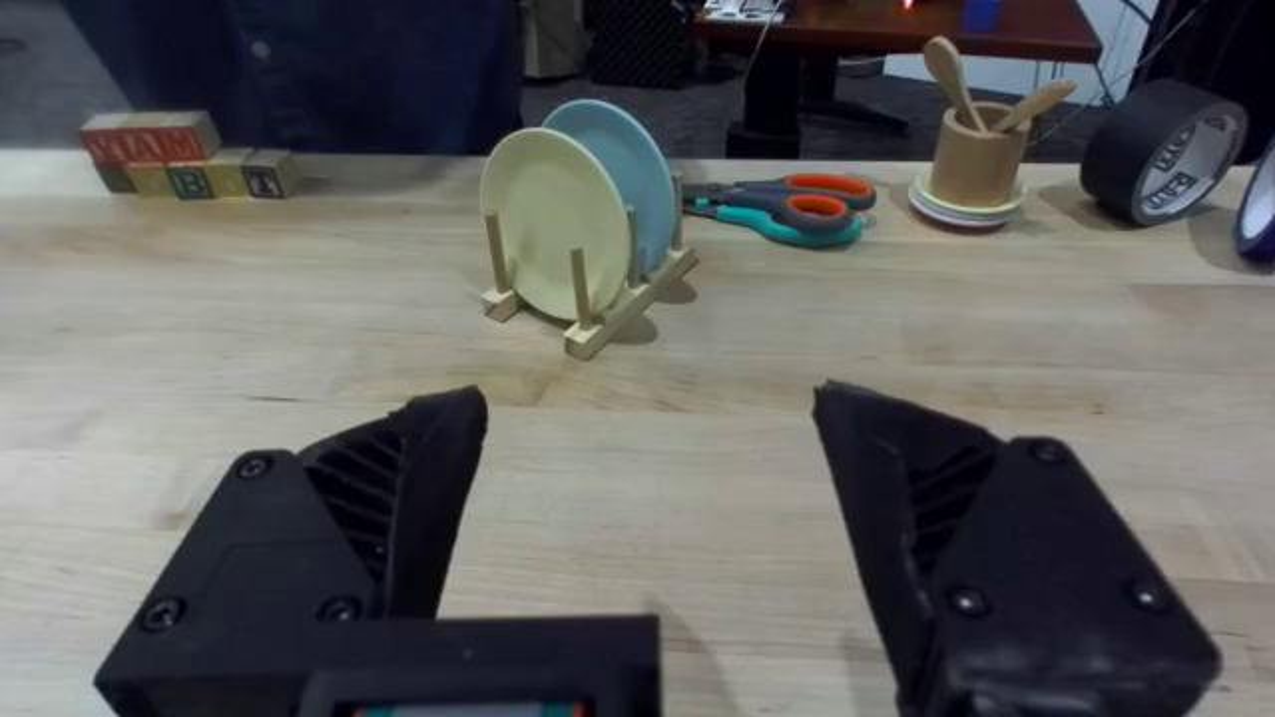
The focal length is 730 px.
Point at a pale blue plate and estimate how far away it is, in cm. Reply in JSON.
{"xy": [636, 164], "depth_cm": 42.8}
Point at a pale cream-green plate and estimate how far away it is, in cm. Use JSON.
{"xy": [554, 216], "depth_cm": 42.2}
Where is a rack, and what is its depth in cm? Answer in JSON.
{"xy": [598, 331], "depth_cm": 43.4}
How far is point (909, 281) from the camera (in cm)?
49.2
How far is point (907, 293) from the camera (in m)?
0.48
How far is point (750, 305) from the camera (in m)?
0.47
